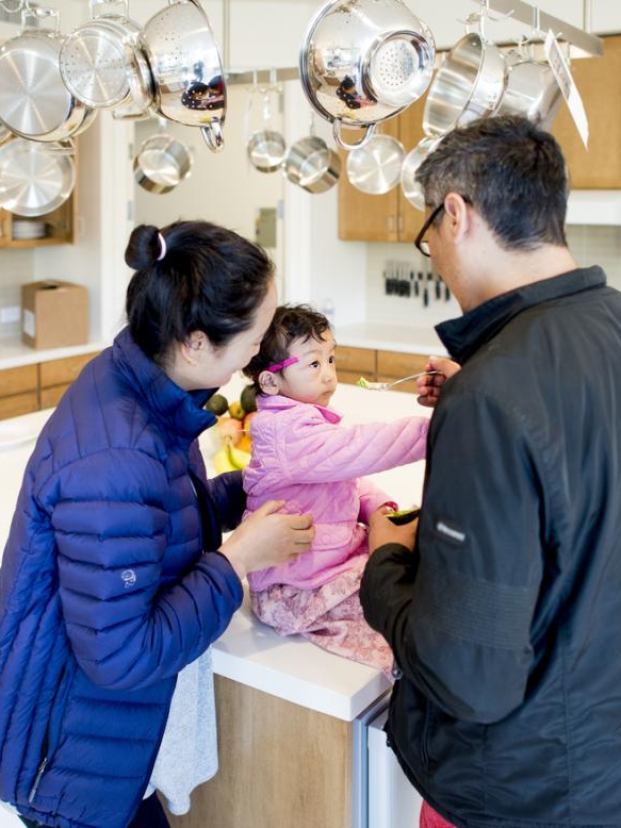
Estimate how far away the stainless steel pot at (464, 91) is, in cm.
222.7
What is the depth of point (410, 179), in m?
2.979
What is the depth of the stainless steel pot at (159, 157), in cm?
352.1
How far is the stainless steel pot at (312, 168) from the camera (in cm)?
347.7
